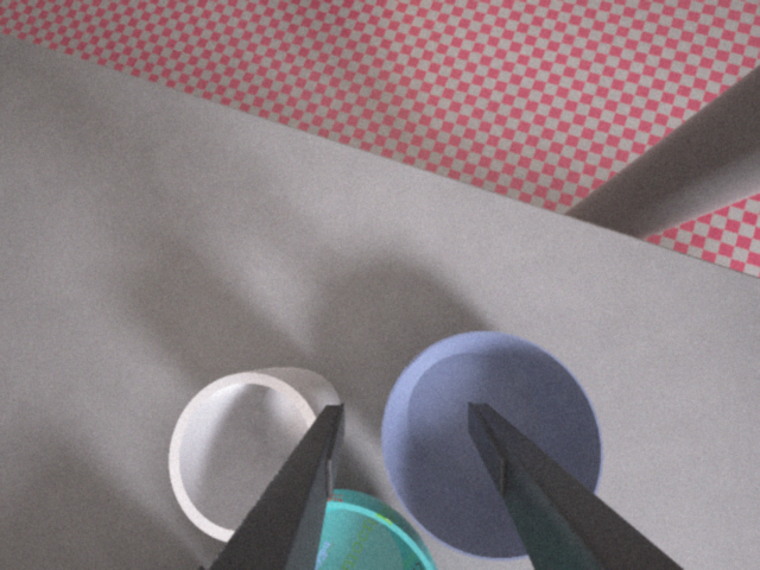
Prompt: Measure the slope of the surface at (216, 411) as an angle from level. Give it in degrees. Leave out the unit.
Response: 88

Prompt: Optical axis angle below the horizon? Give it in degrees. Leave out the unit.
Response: 80

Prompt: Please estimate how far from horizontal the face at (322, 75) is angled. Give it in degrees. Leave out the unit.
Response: 0

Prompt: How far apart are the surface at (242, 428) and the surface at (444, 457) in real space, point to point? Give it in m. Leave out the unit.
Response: 0.112

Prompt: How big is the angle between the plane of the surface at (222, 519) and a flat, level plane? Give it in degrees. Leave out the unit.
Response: 89

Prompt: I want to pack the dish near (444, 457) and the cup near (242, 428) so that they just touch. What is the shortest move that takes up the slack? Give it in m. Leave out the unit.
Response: 0.021

